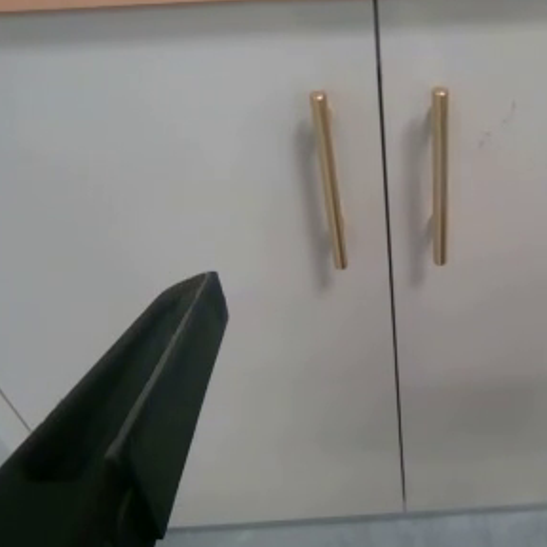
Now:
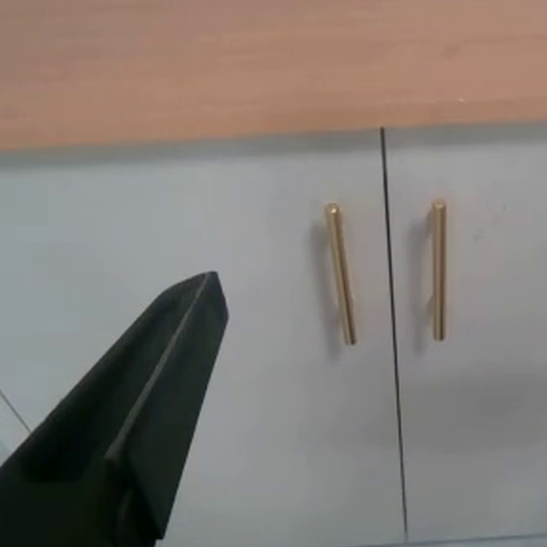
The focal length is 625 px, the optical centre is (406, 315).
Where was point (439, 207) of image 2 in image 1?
[440, 97]
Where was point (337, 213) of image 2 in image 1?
[323, 104]
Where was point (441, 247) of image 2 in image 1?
[443, 150]
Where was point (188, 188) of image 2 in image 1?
[155, 73]
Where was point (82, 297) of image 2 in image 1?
[41, 210]
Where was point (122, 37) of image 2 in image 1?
out of view
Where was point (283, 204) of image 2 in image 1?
[264, 95]
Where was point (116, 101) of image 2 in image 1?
out of view
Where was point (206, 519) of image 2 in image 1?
[188, 482]
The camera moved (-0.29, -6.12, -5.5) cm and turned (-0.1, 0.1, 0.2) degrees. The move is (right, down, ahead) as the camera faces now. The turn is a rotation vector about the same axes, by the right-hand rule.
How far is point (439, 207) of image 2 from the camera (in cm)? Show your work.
Same point in image 1: (440, 97)
Lens distortion: small
Without the rotation = (440, 97) rotated by (0.1, -0.1, -0.2) degrees = (438, 96)
Disparity in y = 96 - 207 = -111 px
Pixels from centre = 96 - 315 = -219 px
Depth = (focal length * move down - pixels from centre * move ahead) / disparity = (625 * (-6.12) - (-219) * (-5.5)) / (-111) = (-3825 - 1204.5) / (-111) = -5029.5 / (-111) = 45.3 cm
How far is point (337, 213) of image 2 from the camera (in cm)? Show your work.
Same point in image 1: (323, 104)
Lens distortion: small
Without the rotation = (323, 104) rotated by (0.1, -0.1, -0.2) degrees = (321, 103)
Disparity in y = 103 - 213 = -110 px
Pixels from centre = 103 - 315 = -212 px
Depth = (focal length * move down - pixels from centre * move ahead) / disparity = (625 * (-6.12) - (-212) * (-5.5)) / (-110) = (-3825 - 1166) / (-110) = -4991 / (-110) = 45.4 cm
